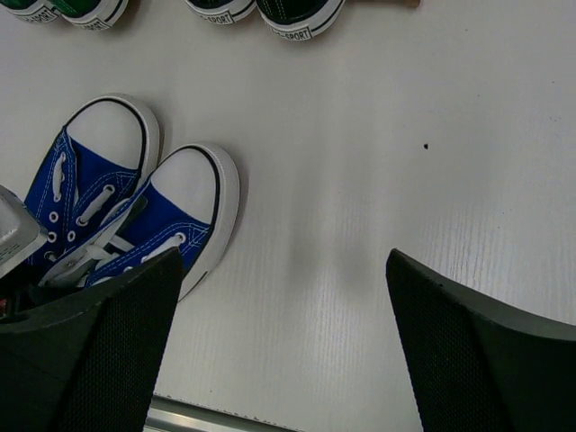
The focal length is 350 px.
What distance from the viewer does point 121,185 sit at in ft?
0.998

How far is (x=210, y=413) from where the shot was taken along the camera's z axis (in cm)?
30.8

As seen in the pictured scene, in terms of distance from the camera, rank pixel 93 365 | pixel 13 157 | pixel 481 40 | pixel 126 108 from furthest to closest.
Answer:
pixel 13 157, pixel 126 108, pixel 481 40, pixel 93 365

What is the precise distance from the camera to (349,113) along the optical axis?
0.292 m

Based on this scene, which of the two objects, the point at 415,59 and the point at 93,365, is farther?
the point at 415,59

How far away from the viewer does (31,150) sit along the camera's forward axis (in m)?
0.371

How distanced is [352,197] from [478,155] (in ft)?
0.328

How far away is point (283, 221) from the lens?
0.300m

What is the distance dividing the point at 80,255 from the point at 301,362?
0.641 ft

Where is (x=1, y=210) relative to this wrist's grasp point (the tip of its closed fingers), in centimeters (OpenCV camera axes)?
(-13.7, -2.1, 1.9)

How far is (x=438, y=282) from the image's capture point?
0.350ft

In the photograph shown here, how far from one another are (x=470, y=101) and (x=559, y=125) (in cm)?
6.4

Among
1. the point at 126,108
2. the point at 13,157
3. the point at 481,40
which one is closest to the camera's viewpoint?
the point at 481,40

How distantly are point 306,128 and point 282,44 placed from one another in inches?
3.15

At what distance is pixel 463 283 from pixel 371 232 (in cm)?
7.8

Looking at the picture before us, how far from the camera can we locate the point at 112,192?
11.87 inches

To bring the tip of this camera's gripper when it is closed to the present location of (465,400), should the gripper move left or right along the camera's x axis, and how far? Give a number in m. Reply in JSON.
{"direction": "right", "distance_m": 0.045}

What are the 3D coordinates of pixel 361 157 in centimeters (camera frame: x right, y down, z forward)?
(5.9, -4.7, 28.8)

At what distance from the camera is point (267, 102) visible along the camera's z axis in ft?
1.015

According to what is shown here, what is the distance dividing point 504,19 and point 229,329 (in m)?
0.333

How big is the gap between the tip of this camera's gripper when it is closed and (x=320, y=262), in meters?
0.146

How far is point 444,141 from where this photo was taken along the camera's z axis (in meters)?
0.273

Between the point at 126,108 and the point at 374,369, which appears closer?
the point at 374,369

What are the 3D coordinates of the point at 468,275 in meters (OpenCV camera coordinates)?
(0.135, 0.045, 0.264)

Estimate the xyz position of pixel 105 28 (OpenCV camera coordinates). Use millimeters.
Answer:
(-171, -175, 325)

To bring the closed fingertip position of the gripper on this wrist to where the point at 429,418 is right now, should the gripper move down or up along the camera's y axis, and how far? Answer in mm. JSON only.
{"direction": "down", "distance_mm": 43}

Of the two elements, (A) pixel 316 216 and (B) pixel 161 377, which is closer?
(A) pixel 316 216
